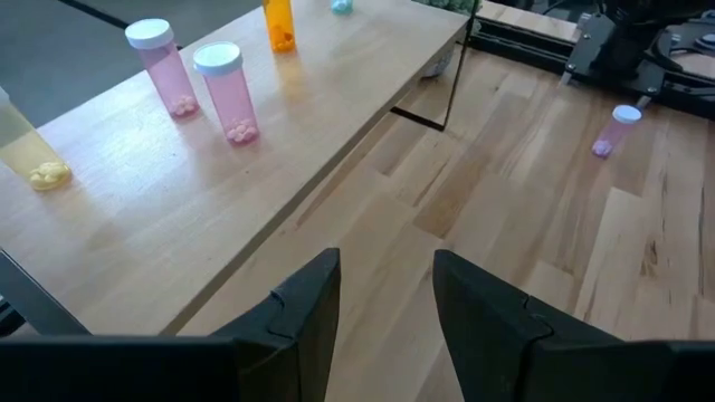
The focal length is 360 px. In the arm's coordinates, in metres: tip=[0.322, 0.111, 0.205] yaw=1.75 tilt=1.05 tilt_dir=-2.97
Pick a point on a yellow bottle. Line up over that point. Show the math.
Yellow bottle: pixel (28, 155)
Where the gripper would land: below the picture
Offset right in the picture ≈ -0.204 m
Offset up in the picture ≈ 0.100 m
Picture right, in the arm's axes = (cos(yaw), sin(yaw)) = (cos(1.75), sin(1.75)) = (-0.178, 0.984)
Picture up, in the arm's axes = (-sin(yaw), cos(yaw)) = (-0.984, -0.178)
Move = offset right × picture right + offset up × picture up = -0.204 × (-0.178, 0.984) + 0.100 × (-0.984, -0.178) = (-0.062, -0.219) m
Goal = tip + move = (0.322, 0.111) + (-0.062, -0.219) = (0.260, -0.108) m
Distance to move = √((-0.062)² + (-0.219)²) = 0.228 m
Lined up before moving (within 0.02 m)? 0.228 ≥ 0.02, so no
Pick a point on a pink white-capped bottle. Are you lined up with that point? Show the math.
Pink white-capped bottle: pixel (627, 115)
Where the gripper would land: below the picture
Offset right in the picture ≈ 0.291 m
Offset up in the picture ≈ 0.281 m
Picture right, in the arm's axes = (cos(yaw), sin(yaw)) = (cos(1.75), sin(1.75)) = (-0.178, 0.984)
Picture up, in the arm's axes = (-sin(yaw), cos(yaw)) = (-0.984, -0.178)
Move = offset right × picture right + offset up × picture up = 0.291 × (-0.178, 0.984) + 0.281 × (-0.984, -0.178) = (-0.328, 0.236) m
Goal = tip + move = (0.322, 0.111) + (-0.328, 0.236) = (-0.006, 0.347) m
Distance to move = √((-0.328)² + 0.236²) = 0.404 m
Lined up (within 0.02 m)? 0.404 ≥ 0.02, so no
